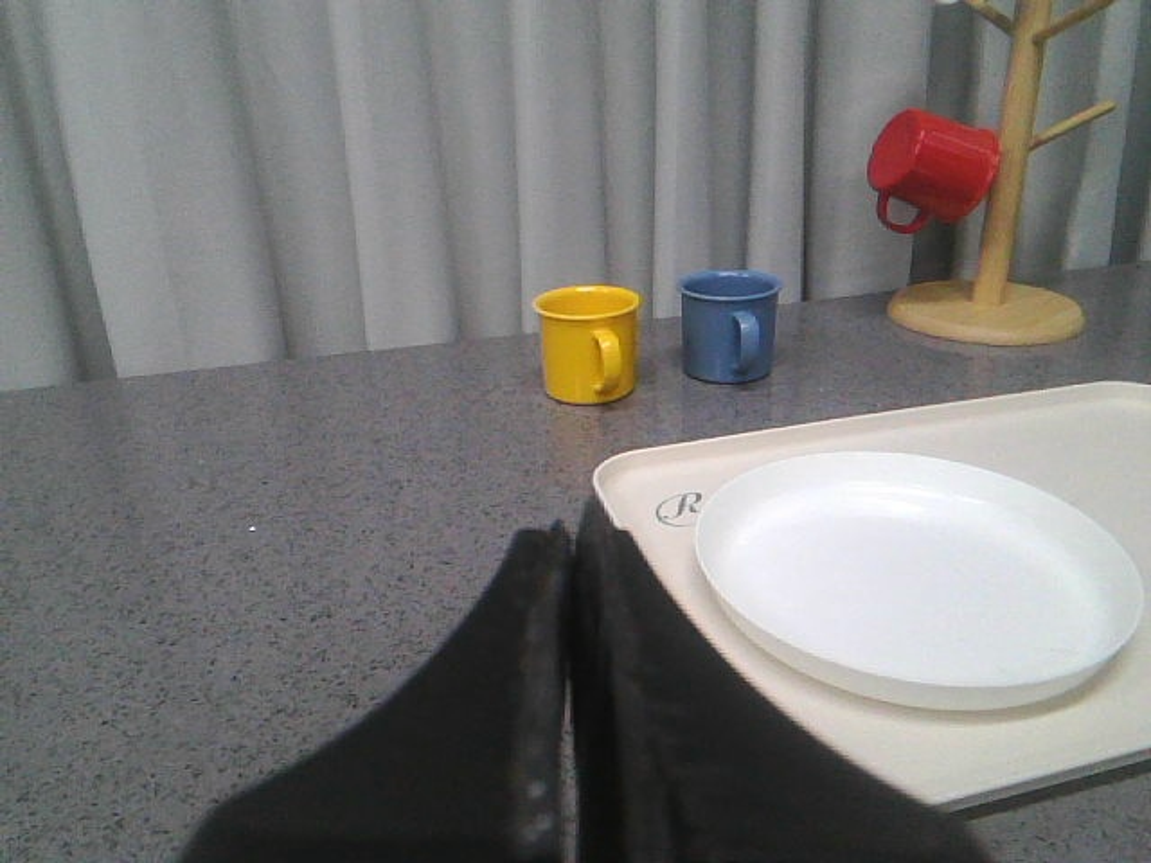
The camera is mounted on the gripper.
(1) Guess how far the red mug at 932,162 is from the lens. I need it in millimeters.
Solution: Approximately 680mm
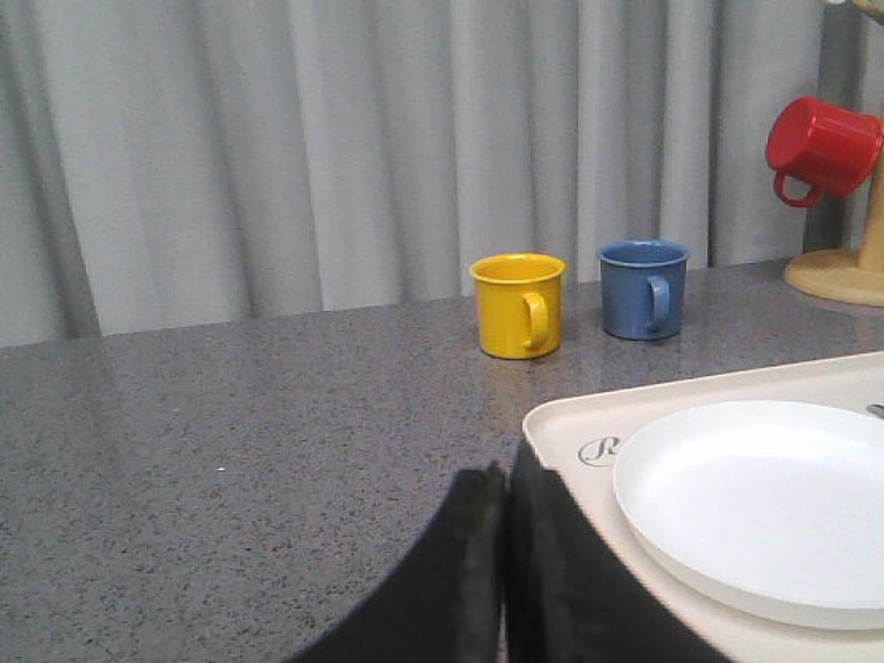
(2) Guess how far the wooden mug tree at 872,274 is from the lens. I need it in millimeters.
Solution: Approximately 758mm
